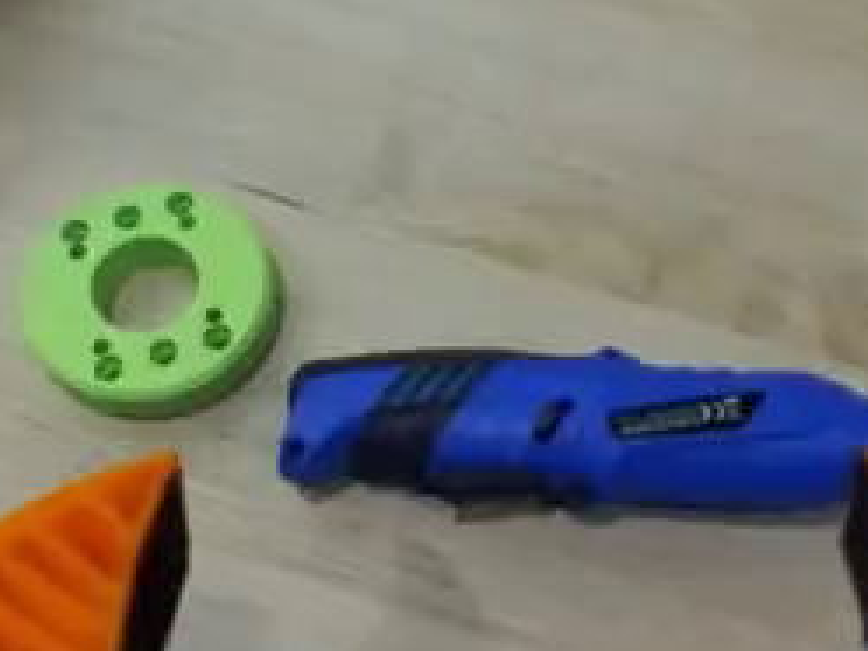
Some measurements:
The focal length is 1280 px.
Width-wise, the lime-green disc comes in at 9.1 centimetres.
